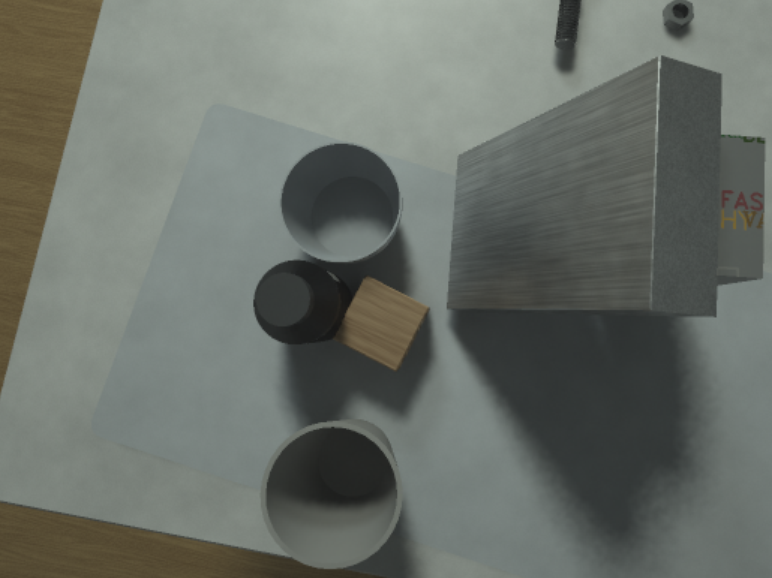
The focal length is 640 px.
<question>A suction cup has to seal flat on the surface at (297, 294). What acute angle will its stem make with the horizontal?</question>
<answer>90°</answer>
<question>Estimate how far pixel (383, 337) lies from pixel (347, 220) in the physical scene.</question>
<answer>9.8 cm</answer>
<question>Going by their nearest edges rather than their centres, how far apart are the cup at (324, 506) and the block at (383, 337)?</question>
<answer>3.8 cm</answer>
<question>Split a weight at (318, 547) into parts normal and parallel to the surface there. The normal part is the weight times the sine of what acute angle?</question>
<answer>7°</answer>
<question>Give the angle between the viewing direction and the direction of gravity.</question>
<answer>6°</answer>
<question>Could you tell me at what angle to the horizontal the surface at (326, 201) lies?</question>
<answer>1°</answer>
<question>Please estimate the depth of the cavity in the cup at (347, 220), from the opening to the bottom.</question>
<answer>5.6 cm</answer>
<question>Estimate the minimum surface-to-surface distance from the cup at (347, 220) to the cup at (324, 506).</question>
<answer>9.7 cm</answer>
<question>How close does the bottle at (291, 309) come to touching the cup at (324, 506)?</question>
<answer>4.8 cm</answer>
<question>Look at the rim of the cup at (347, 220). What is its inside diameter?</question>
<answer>7.6 cm</answer>
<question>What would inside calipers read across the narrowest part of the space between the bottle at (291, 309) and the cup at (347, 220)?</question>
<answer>0.4 cm</answer>
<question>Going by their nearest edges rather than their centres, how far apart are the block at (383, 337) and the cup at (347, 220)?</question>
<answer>1.0 cm</answer>
